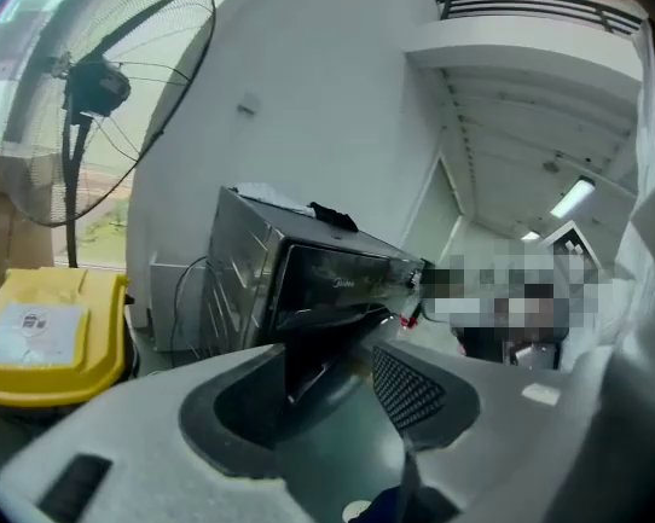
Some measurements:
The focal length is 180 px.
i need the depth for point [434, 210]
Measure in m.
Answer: 2.877 m
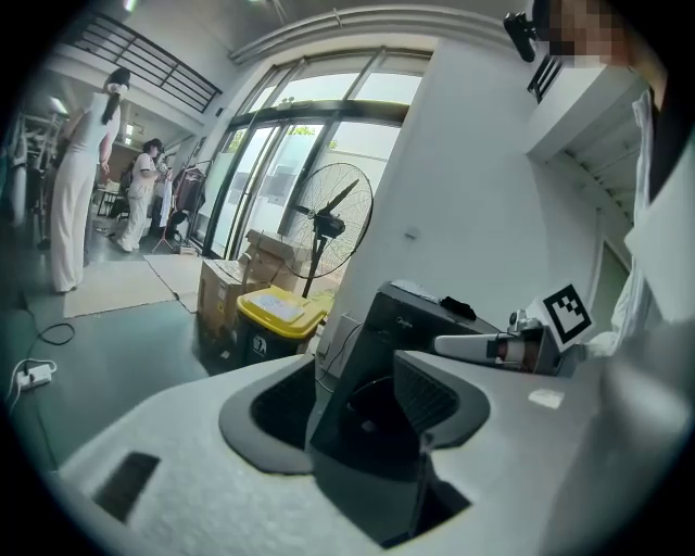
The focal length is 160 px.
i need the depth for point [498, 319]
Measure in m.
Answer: 0.982 m
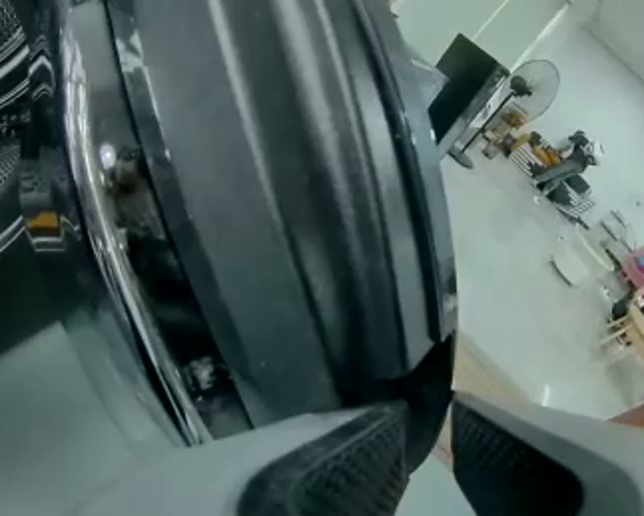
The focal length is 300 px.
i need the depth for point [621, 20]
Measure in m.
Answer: 1.979 m
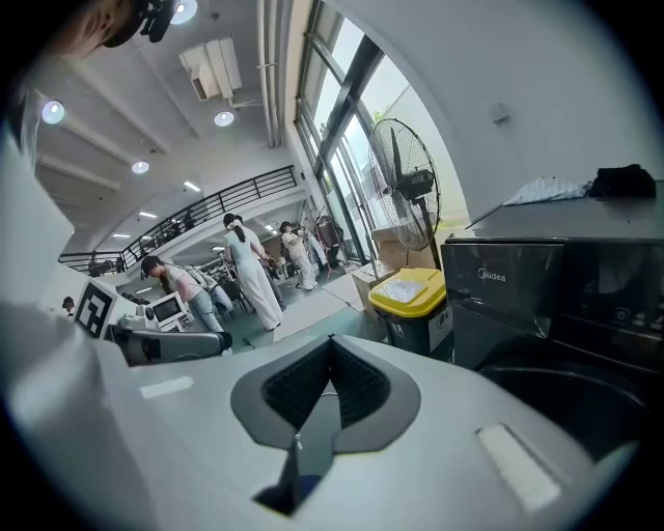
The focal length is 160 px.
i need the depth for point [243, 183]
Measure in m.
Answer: 4.353 m
